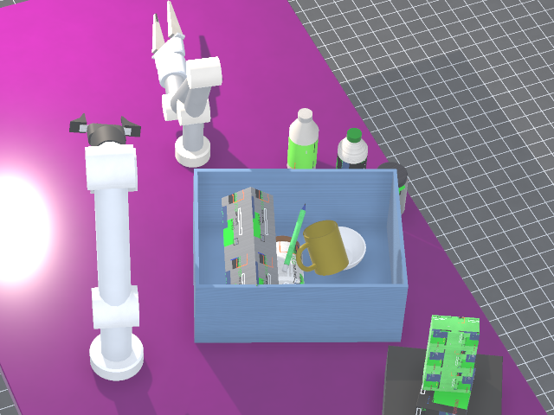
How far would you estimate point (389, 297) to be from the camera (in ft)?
13.350

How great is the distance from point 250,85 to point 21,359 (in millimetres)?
866

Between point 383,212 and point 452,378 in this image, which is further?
point 383,212

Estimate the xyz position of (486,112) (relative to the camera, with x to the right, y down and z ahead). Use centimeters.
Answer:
(53.6, -24.3, 550.9)

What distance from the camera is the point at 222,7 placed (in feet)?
15.657

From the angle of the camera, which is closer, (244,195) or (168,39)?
(244,195)

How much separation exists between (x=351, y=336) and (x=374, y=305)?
104 millimetres

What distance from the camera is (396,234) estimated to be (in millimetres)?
4188

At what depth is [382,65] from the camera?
5.607 m

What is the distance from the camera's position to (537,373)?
496.4 centimetres

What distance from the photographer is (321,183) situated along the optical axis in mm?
4258

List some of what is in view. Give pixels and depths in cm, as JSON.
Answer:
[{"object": "mug", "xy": [324, 248], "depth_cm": 416.3}, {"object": "pen", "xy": [293, 239], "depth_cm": 417.4}]

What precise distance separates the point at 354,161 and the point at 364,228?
0.454 ft

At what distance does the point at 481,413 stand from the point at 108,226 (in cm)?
77.1

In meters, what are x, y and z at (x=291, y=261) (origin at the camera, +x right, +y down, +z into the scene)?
(0.028, 0.105, 4.191)

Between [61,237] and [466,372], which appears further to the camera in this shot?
[61,237]

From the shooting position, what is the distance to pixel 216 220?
433.1cm

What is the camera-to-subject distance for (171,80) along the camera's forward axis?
448.8 centimetres
